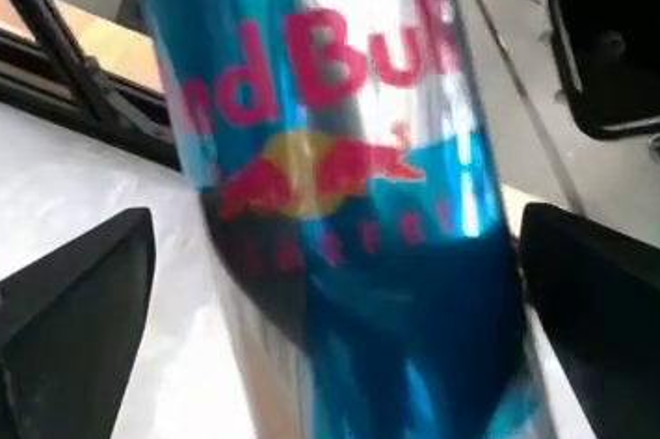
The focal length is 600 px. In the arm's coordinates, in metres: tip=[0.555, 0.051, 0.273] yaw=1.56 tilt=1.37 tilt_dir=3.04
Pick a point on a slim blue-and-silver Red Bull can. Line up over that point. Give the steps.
Slim blue-and-silver Red Bull can: at (328, 116)
Where the gripper would land: (335, 243)
Gap right in the image ~ -0.016 m
Gap up in the image ~ -0.010 m, after correcting for the viewing angle (in raw pixels, the point is above the landing spot)
Image right, in the arm's axes = (cos(yaw), sin(yaw)) = (cos(1.56), sin(1.56)) = (0.011, 1.000)
Image up, in the arm's axes = (-sin(yaw), cos(yaw)) = (-1.000, 0.011)
Move = gap right * image right + gap up * image up = -0.016 * (0.011, 1.000) + (-0.010) * (-1.000, 0.011) = (0.010, -0.016) m
New position = tip + move = (0.555, 0.051) + (0.010, -0.016) = (0.565, 0.035) m
Length of the move = sqrt(0.010**2 + (-0.016)**2) = 0.019 m
Lined up to begin with (within 0.02 m)? 0.019 < 0.02, so yes
